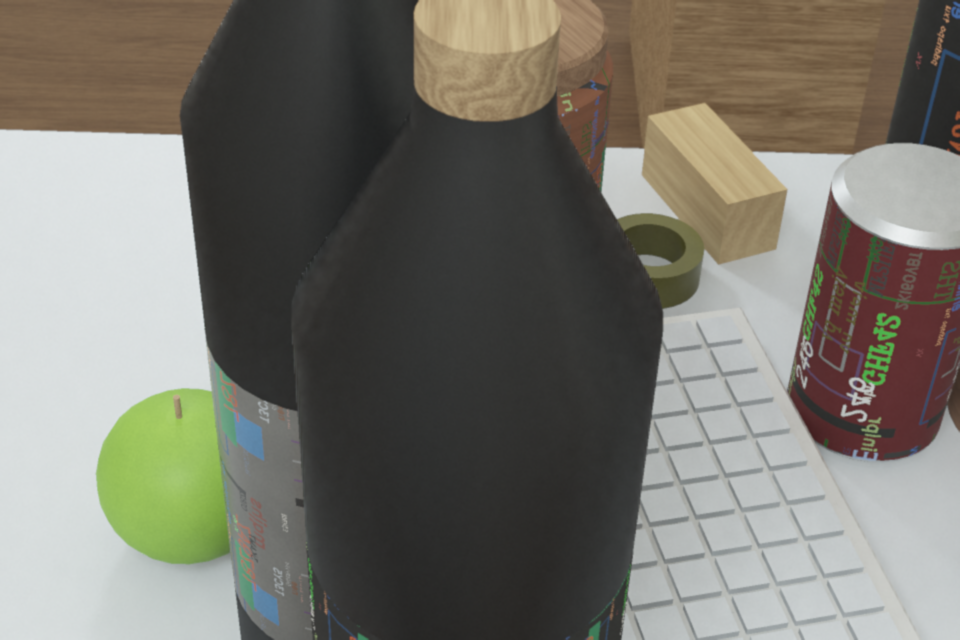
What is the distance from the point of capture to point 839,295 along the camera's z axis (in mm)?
615

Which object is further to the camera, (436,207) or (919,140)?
(919,140)

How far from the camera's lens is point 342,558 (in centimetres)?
38.5

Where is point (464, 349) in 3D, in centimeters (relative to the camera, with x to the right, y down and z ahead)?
(-0.3, 0.6, 33.4)

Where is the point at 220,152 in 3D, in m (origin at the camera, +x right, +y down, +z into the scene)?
(-0.068, -0.044, 0.410)

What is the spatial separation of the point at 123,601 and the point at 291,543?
0.431 ft

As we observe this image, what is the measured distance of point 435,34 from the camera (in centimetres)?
31.4

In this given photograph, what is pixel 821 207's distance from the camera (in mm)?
797

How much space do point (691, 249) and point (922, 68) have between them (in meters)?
0.131

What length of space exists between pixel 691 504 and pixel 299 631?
175 mm

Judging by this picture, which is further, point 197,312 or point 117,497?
point 197,312

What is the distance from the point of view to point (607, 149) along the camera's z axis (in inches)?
32.72

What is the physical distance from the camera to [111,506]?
581 mm

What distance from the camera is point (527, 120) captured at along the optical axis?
0.323 metres

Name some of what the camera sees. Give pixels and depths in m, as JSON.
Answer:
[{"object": "block", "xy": [713, 183], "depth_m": 0.748}]

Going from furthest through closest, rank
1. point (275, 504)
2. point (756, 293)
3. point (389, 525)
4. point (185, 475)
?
point (756, 293) > point (185, 475) > point (275, 504) > point (389, 525)

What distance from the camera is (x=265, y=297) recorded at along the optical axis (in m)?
0.430

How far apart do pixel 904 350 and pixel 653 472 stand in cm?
10.9
